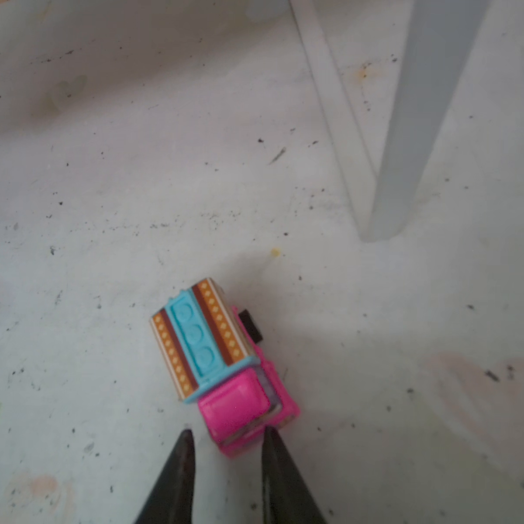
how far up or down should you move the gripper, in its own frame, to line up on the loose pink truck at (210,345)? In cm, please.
up by 3.1

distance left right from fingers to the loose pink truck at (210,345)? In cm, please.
left by 0.4

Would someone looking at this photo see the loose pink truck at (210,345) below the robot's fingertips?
no

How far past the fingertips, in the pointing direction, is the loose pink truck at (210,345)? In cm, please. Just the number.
0.8

